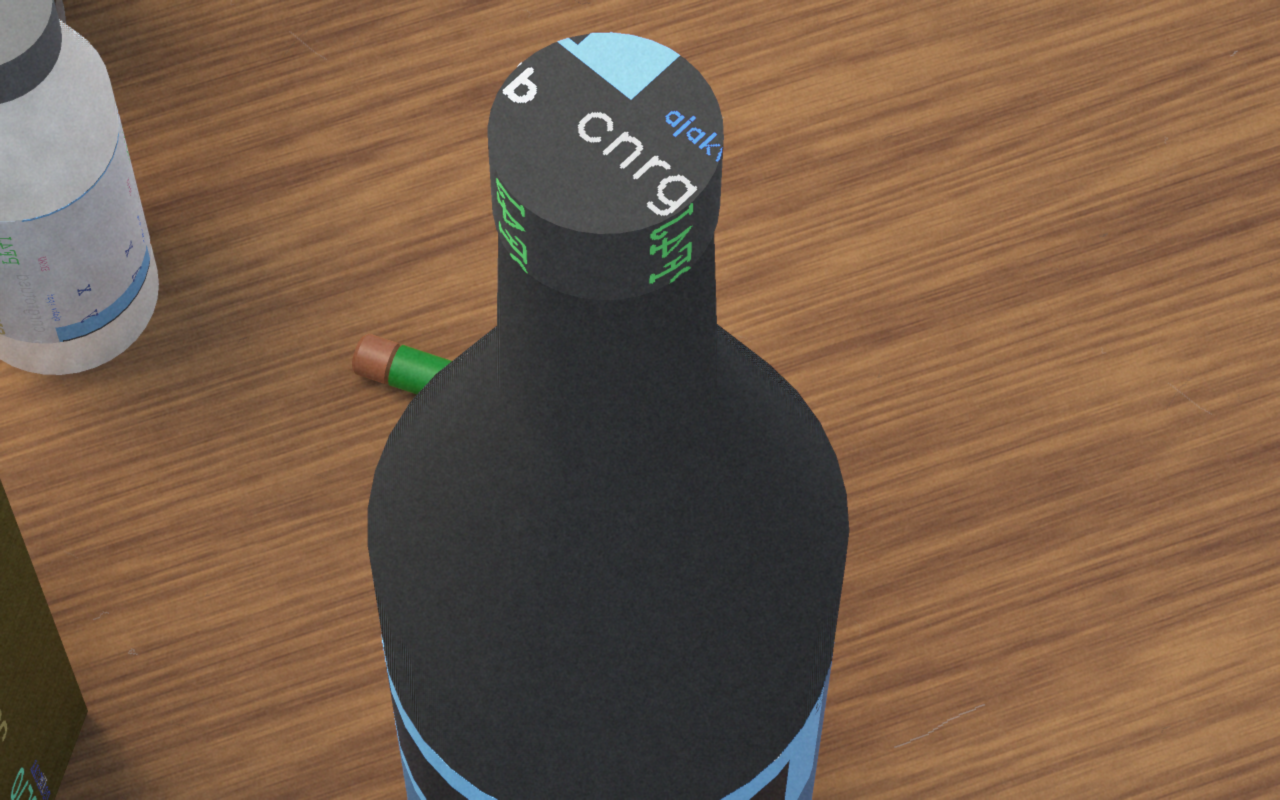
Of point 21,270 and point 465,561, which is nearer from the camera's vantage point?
point 465,561

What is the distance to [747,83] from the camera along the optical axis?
2.562 feet

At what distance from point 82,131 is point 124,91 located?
10.5 cm

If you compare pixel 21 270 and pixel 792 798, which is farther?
pixel 21 270

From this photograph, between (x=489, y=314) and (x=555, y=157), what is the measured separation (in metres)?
0.33

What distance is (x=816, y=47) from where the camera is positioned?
0.79 m

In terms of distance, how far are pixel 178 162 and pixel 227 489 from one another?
0.281ft

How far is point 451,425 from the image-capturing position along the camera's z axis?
0.49 metres

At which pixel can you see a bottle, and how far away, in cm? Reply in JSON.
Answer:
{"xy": [607, 480], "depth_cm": 47.2}

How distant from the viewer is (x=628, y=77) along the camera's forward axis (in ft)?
1.39

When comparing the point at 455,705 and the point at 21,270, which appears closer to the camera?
the point at 455,705

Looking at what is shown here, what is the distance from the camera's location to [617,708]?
0.50m

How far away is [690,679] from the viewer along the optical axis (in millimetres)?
500

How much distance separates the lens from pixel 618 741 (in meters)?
0.51

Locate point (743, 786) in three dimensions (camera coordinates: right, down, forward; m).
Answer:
(0.017, 0.063, 0.541)

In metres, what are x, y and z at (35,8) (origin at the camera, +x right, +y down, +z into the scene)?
(-0.119, -0.077, 0.653)

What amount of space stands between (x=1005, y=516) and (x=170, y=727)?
0.19 m

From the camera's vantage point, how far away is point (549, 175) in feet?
1.37
